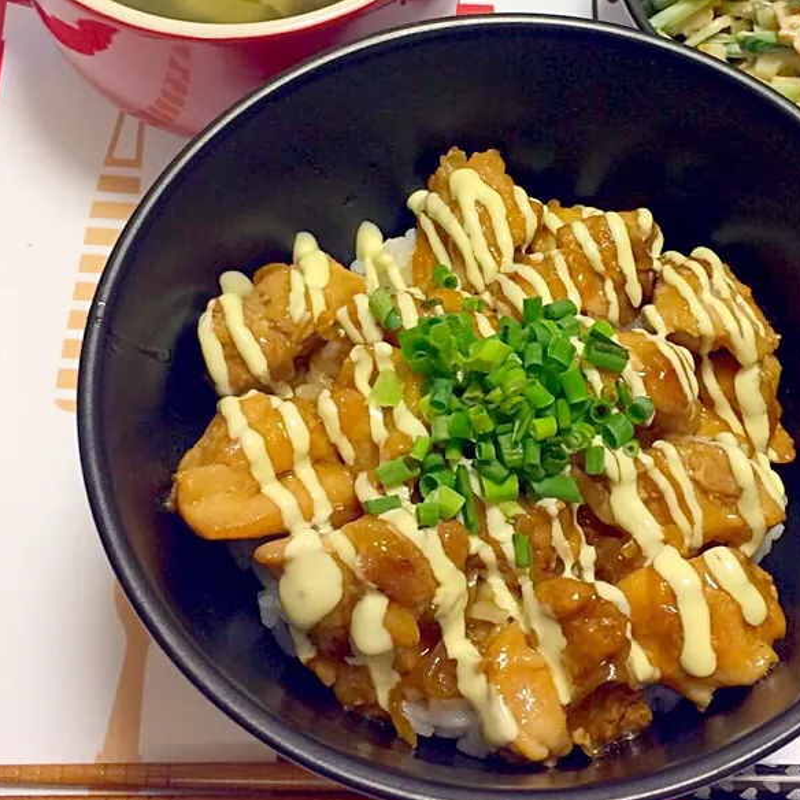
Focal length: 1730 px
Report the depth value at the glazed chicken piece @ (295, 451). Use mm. 331mm.
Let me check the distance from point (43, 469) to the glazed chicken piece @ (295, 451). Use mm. 71mm.
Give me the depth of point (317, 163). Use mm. 360mm.
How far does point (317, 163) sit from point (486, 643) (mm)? 105mm.
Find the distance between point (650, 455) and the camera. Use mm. 337mm.
